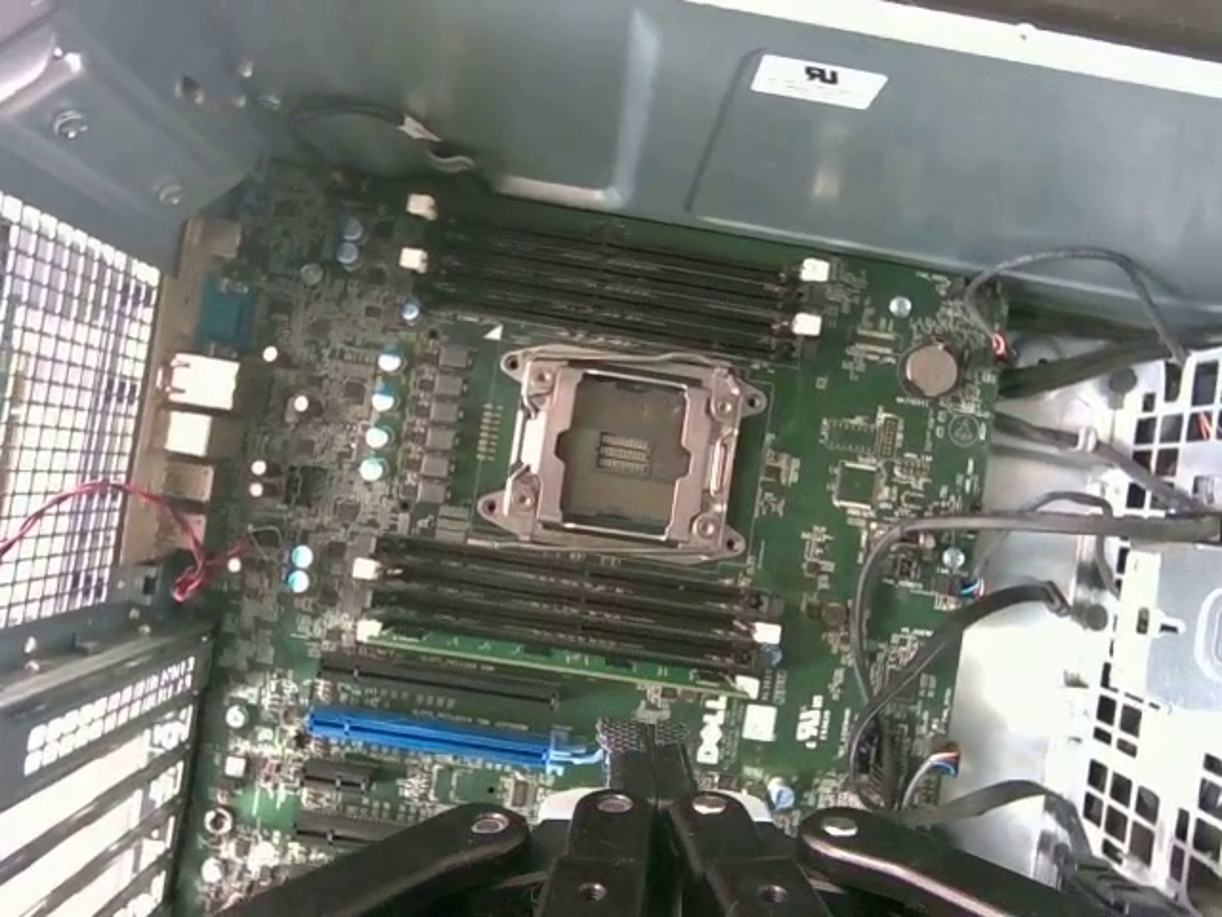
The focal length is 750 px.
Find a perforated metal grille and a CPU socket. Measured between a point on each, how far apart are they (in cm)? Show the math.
Perforated metal grille: at (79, 300), depth ≈ 21.3 cm
CPU socket: at (625, 440), depth ≈ 28.9 cm
Difference across the image ≈ 16.2 cm
Depth difference = 28.9 - 21.3 = 7.6 cm
Total distance = √(difference across the image² + depth difference²) = √(16.2² + 7.6²) = 17.9 cm
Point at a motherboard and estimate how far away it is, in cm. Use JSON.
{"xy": [566, 476], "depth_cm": 28.8}
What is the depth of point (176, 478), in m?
0.269
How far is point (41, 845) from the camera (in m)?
0.202
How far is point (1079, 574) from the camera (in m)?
0.313
